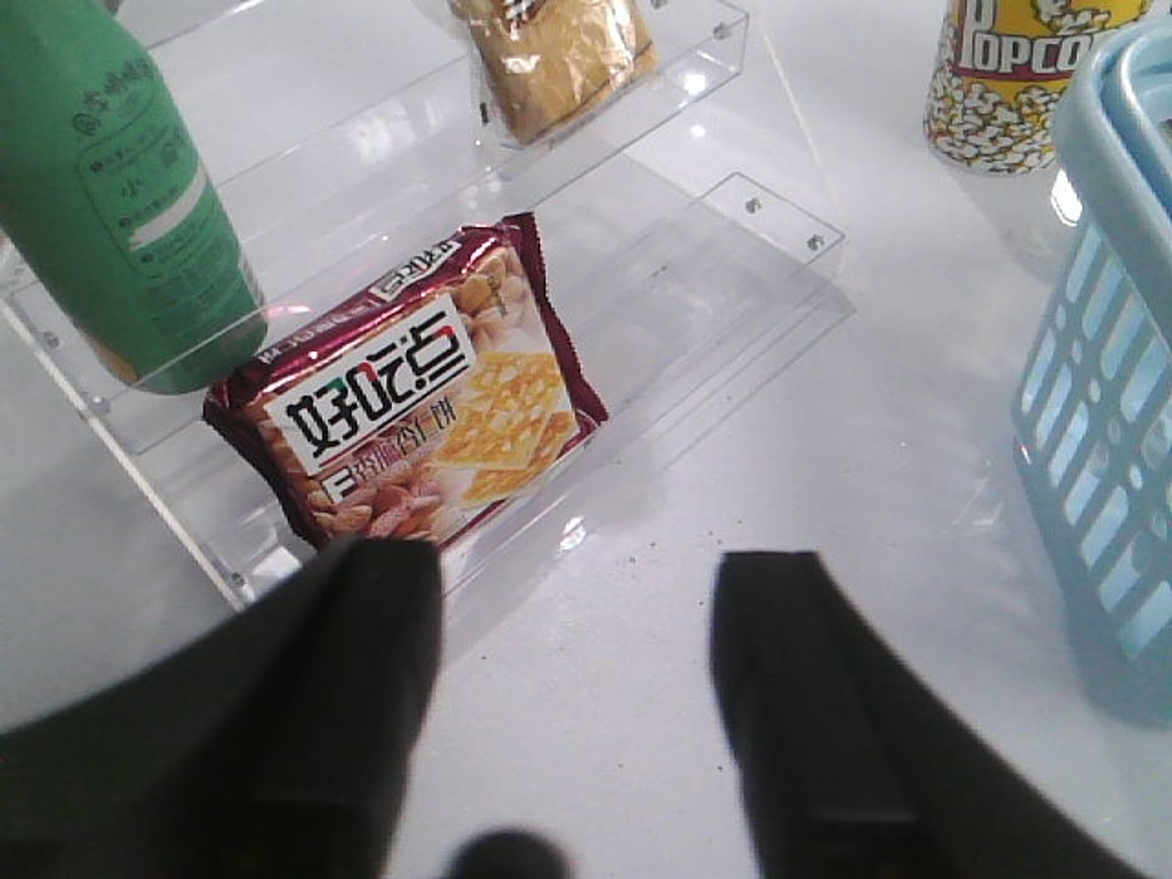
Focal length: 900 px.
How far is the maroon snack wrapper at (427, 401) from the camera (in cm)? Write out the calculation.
True span ≈ 13.6 cm
Edge pixels: (277, 496), (558, 320)
Span in the image = √((558 − 277)² + (496 − 320)²) = 332 px
Distance from the camera = focal length × true span ÷ span in the image = 900 × 13.6 ÷ 332 = 36.9 cm
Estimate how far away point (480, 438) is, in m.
0.379
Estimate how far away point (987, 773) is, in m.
0.075
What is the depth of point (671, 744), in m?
0.360
